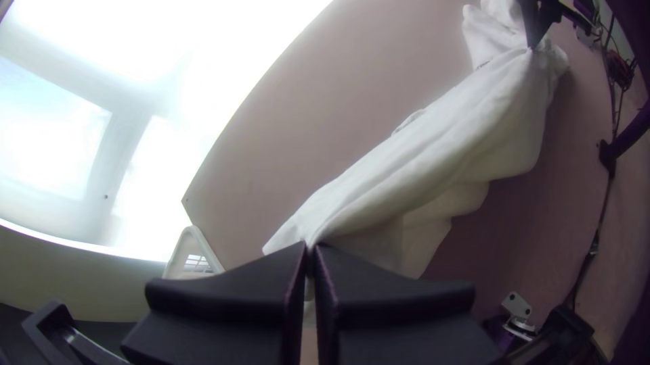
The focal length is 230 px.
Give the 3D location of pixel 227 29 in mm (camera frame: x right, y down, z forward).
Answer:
(-226, -439, 512)

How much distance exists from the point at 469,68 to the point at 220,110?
0.626 metres

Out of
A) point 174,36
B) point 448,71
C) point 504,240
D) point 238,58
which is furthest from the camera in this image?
point 238,58

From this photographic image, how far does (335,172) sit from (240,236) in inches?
8.70

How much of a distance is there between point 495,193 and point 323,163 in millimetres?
271

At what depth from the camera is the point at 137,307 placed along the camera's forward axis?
814mm

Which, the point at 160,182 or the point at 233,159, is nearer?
the point at 233,159

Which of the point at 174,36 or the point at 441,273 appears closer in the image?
the point at 441,273

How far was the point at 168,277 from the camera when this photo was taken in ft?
1.800

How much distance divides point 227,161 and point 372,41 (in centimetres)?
41.3

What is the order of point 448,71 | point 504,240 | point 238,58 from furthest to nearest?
point 238,58 → point 448,71 → point 504,240

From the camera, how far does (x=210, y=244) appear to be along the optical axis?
47.6 cm

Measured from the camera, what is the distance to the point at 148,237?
70.8cm

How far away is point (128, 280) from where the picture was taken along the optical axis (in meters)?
0.724

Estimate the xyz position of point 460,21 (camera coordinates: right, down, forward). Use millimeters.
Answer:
(309, -340, 309)

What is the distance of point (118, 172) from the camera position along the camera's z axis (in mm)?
518

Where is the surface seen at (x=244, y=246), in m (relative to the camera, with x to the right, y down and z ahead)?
(-0.123, 0.113, 0.424)

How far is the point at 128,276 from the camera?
716 mm

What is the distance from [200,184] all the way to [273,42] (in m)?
0.441

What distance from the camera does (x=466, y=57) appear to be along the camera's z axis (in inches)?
11.58

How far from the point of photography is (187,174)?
69.6cm

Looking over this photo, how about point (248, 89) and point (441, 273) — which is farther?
point (248, 89)

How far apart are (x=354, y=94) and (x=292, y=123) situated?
131 millimetres
